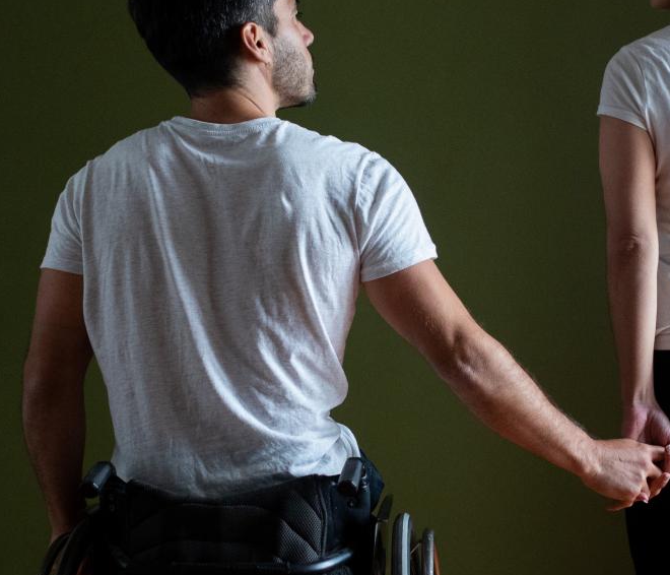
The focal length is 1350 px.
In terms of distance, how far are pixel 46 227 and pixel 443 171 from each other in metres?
0.87

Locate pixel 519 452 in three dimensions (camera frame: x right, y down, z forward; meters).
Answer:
(0.41, 0.37, 2.99)

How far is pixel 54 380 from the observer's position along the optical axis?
178 centimetres

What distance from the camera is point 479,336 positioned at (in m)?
1.64

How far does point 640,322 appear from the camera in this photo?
183 centimetres

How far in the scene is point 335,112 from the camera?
117 inches

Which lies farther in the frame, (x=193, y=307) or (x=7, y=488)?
(x=7, y=488)

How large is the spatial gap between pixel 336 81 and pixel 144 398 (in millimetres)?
1510

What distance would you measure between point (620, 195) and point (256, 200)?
1.81ft

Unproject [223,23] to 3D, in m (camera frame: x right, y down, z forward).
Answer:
(-0.14, -0.32, 1.70)

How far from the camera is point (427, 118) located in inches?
117

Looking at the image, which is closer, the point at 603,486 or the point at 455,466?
the point at 603,486

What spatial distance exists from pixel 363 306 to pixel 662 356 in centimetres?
119

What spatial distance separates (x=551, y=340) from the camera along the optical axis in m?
2.97

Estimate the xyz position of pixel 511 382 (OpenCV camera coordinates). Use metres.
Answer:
(0.22, 0.12, 1.66)

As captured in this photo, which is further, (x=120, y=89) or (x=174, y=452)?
(x=120, y=89)

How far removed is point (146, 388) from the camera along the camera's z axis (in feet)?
5.27

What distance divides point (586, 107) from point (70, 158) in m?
1.13

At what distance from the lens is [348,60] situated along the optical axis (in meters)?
2.98

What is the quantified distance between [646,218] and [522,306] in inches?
45.1

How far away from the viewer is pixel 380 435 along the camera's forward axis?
3.00m
